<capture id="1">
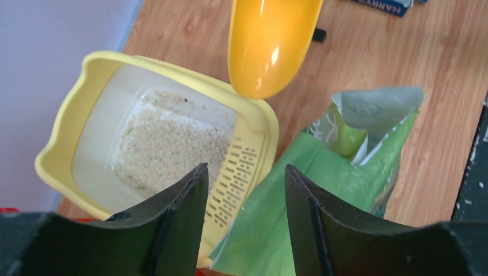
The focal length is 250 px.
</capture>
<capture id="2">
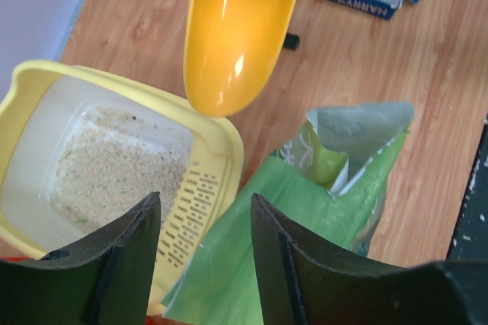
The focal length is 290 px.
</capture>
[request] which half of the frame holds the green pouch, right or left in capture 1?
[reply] Right.
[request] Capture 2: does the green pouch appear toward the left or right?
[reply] Right.
